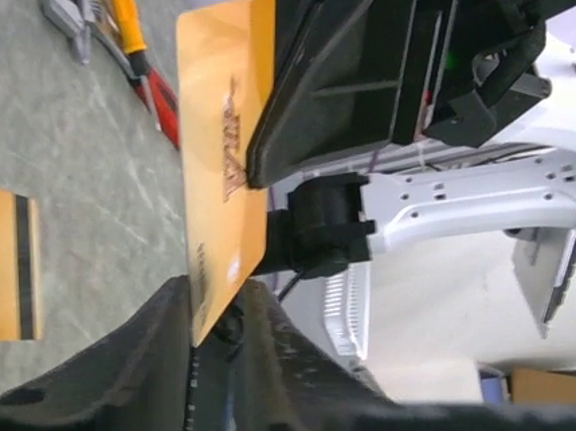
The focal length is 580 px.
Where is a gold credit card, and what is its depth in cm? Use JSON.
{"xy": [223, 152], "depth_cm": 15.0}
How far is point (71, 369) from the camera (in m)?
0.087
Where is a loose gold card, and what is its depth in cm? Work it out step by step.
Position in the image: (0, 262)
Edges: (1, 189), (3, 341)
Apparent size = √((3 − 1)² + (341 − 189)²) = 152 px
Real size ≈ 8.6 cm
Distance = focal length × real size ÷ apparent size = 580 × 8.6 ÷ 152 = 32.8 cm
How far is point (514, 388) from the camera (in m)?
2.481
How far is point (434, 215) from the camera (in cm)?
51.2
